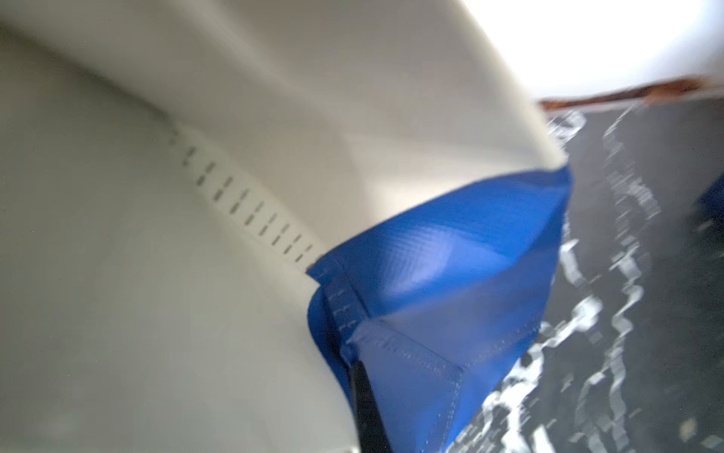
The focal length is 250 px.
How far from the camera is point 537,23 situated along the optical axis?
0.741ft

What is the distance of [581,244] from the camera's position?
0.637ft

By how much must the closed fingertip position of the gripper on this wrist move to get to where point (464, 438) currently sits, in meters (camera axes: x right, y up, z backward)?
(0.078, -0.084, -0.080)

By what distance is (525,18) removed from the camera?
22.6 cm

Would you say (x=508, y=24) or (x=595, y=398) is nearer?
(x=595, y=398)

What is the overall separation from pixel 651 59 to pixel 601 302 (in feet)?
0.68

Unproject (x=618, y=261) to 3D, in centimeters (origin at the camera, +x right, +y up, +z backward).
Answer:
(19.0, -2.1, -17.9)

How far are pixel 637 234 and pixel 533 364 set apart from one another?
0.12 meters

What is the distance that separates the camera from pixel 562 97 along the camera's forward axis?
265mm

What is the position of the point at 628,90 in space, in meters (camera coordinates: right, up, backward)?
(0.259, 0.121, -0.236)

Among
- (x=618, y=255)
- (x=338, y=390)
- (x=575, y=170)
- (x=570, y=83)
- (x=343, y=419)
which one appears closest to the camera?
(x=343, y=419)

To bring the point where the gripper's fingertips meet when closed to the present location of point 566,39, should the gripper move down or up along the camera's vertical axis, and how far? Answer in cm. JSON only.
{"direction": "up", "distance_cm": 21.0}

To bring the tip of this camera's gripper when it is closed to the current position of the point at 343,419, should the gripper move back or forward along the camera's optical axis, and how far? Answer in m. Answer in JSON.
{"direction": "back", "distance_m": 0.027}

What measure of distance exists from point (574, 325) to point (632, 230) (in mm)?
79

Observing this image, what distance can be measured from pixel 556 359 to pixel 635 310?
0.06 metres

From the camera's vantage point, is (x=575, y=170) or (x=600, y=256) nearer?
(x=600, y=256)

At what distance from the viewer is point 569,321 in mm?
177

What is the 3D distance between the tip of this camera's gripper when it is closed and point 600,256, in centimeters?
20.6

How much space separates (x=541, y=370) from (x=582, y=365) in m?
0.02

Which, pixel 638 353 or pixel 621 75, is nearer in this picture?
pixel 638 353

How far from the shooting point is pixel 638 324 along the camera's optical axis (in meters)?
0.16

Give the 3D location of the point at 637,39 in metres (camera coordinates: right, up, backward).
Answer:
(0.237, 0.148, -0.210)

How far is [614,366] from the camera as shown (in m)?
0.16

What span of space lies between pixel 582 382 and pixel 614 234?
4.04 inches

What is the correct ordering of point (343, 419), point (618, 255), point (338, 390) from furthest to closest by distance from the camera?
point (618, 255) > point (338, 390) > point (343, 419)

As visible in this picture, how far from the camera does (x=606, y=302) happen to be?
0.17 meters

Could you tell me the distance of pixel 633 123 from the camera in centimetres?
21.5
